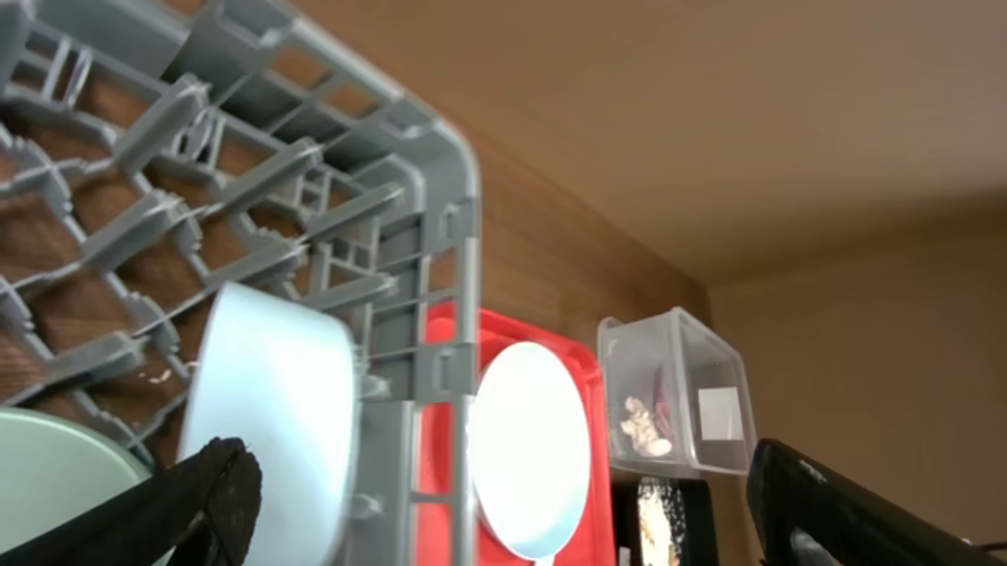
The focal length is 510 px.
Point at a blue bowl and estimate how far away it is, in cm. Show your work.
Pixel: (269, 425)
Edge pixels: (186, 416), (356, 441)
Size in the image = sqrt((356 - 186)^2 + (441 - 416)^2) = 172 px
Real size ≈ 5.2 cm
Depth = focal length * real size / size in the image = 510 * 5.2 / 172 = 15.4 cm
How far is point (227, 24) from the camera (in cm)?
23.3
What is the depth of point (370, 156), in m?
0.336
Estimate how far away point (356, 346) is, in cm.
33.4
